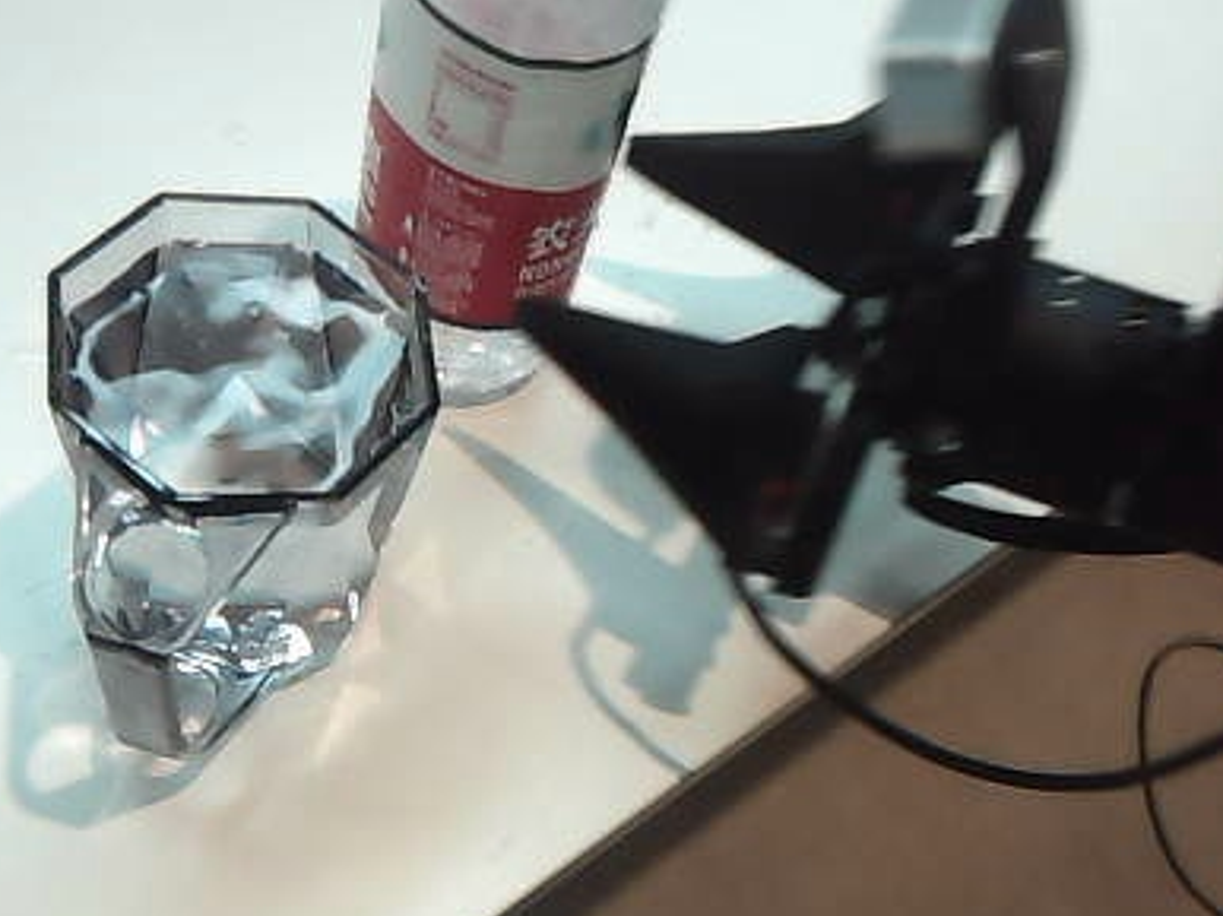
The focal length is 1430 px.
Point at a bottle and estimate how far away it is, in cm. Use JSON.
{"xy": [524, 1], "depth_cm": 30.6}
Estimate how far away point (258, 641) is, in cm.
33.0
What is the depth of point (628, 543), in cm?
41.5
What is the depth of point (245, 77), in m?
0.463
